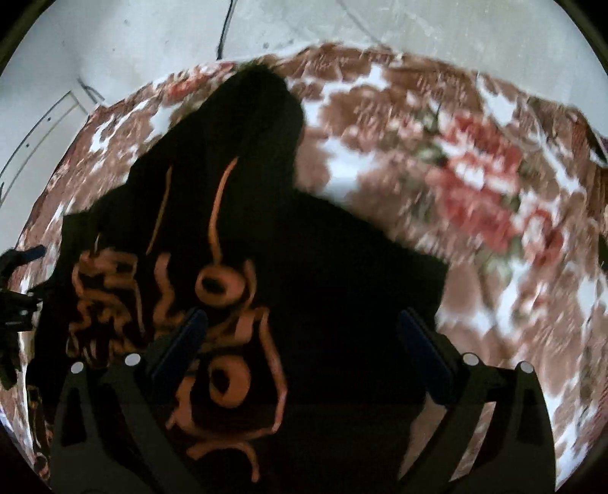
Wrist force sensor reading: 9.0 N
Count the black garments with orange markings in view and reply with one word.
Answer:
One
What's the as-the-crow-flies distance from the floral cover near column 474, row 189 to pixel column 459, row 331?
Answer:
19.8 cm
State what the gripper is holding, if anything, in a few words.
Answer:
Nothing, it looks empty.
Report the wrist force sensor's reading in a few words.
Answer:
9.0 N
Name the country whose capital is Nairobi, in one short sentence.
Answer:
Nairobi is the capital of Kenya.
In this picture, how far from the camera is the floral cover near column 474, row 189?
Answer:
25.5 cm
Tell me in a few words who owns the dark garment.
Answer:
Can't tell from a photo.
